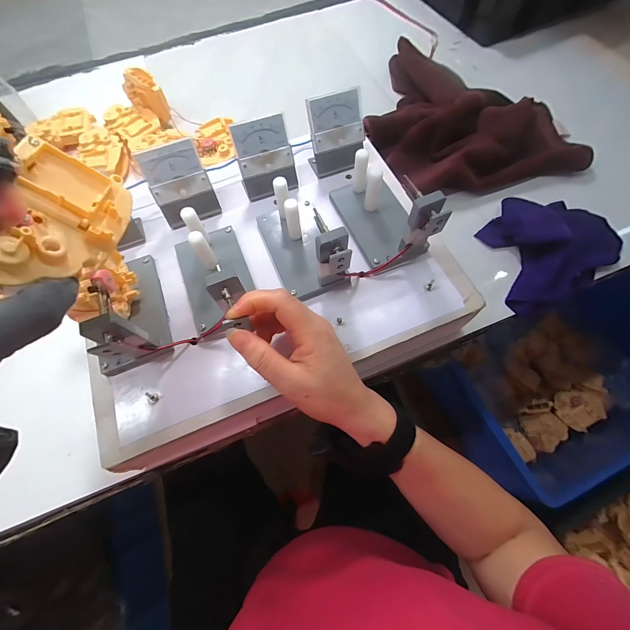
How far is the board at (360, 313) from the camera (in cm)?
30.7
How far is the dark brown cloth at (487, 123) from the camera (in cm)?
49.6
